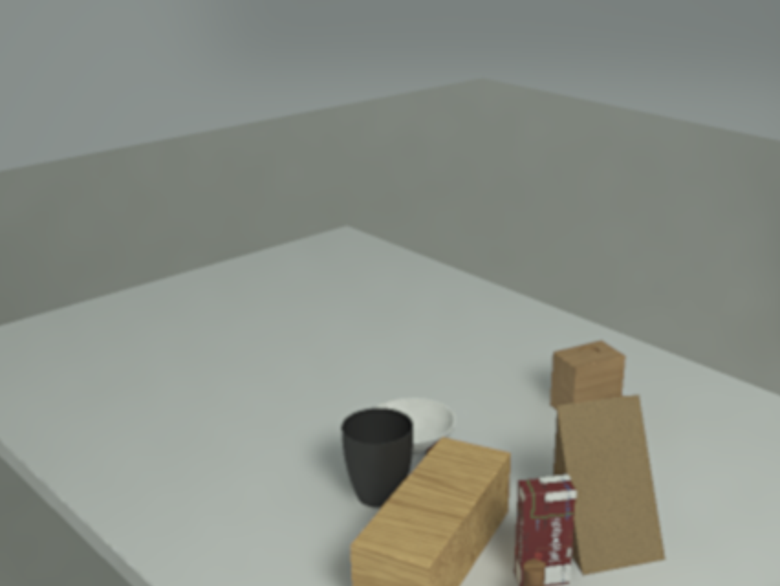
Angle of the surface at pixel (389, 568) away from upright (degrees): 0
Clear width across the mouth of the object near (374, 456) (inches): 3
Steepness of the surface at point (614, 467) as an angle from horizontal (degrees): 58
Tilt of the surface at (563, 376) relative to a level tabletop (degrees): 90
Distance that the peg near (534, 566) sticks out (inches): 2
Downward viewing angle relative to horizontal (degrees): 23
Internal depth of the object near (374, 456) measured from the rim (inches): 3
